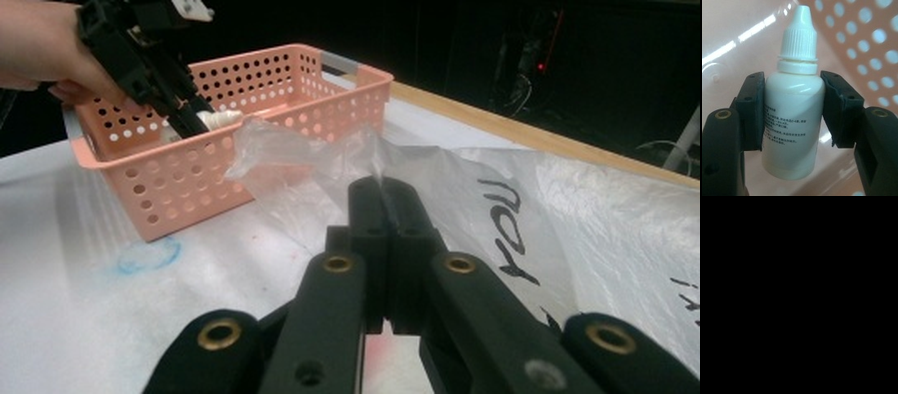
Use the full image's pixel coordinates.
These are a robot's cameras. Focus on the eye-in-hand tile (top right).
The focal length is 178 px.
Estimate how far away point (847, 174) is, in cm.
15.1
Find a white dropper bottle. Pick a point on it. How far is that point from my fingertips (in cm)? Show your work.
Where the fingertips would meet: pixel (790, 90), depth ≈ 10.8 cm
White dropper bottle: pixel (793, 122), depth ≈ 9.7 cm
Forward = object depth - fingertip depth = 9.7 - 10.8 = -1.1 cm
Right of the fingertips ≈ 0.1 cm
Down from the fingertips ≈ 1.8 cm
Total distance = sqrt(forward^2 + right^2 + down^2) = sqrt((-1.1)^2 + 0.1^2 + 1.8^2) = 2.1 cm
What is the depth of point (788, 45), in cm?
9.4
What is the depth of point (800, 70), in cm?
9.4
